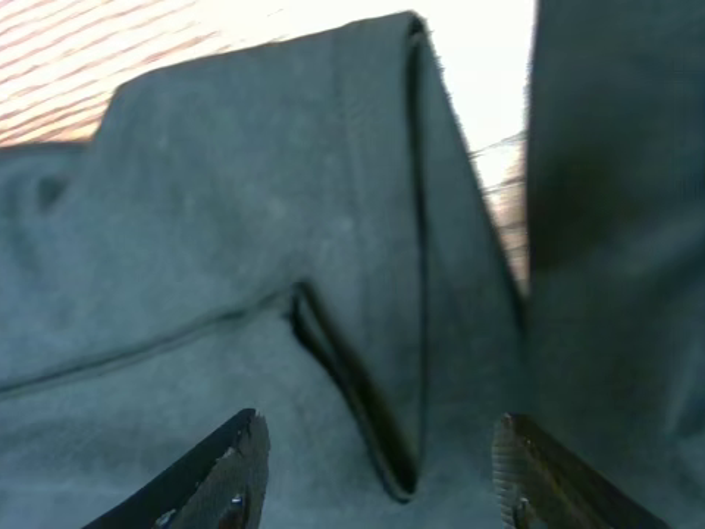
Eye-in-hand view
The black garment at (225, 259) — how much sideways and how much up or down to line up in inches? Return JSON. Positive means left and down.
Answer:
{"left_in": 2.0, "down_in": -0.3}
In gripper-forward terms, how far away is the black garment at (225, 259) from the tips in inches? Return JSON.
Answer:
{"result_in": 2.8}
